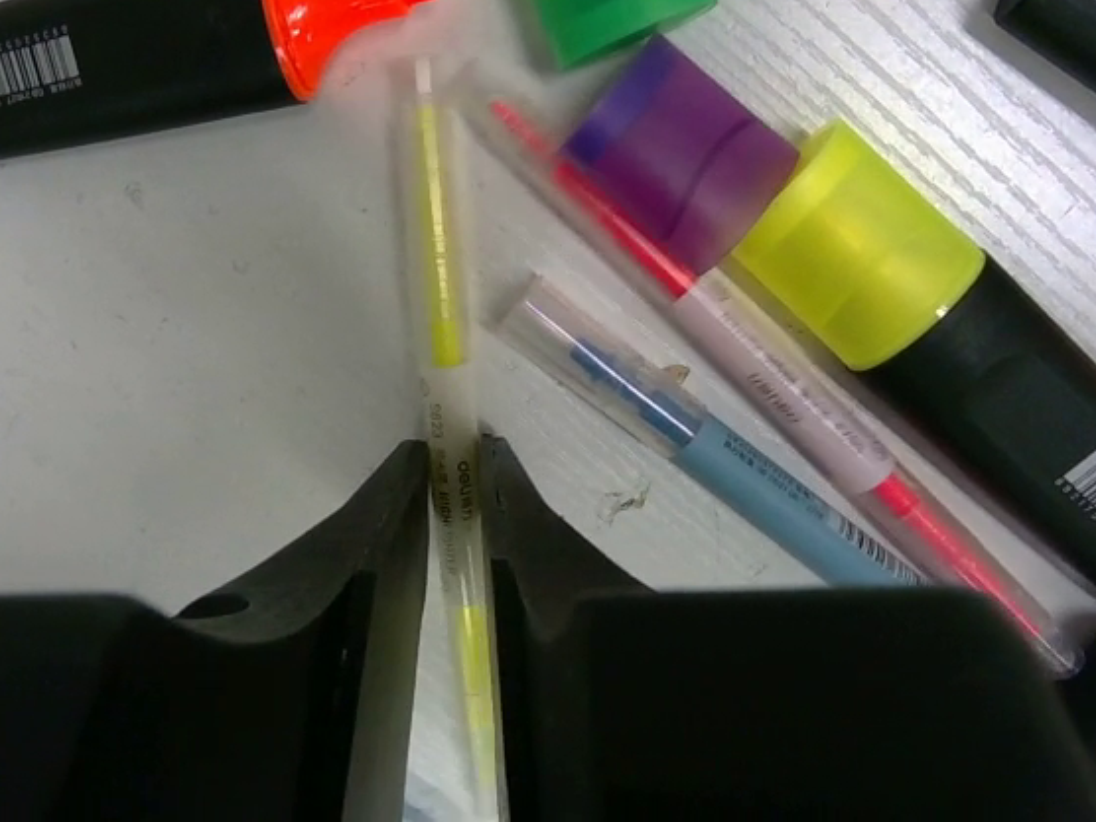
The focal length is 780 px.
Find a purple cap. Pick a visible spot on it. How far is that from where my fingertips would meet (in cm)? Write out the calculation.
Where the fingertips would meet: at (455, 455), depth ≈ 14.9 cm
Purple cap: at (683, 156), depth ≈ 11.9 cm
Forward = object depth - fingertip depth = 11.9 - 14.9 = -3.0 cm
Right of the fingertips ≈ 3.6 cm
Down from the fingertips ≈ -4.9 cm
Straight-line distance = √(forward² + right² + down²) = √((-3.0)² + 3.6² + (-4.9)²) = 6.8 cm
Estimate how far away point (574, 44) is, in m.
0.118
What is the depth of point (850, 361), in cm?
12.7
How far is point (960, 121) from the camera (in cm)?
12.7
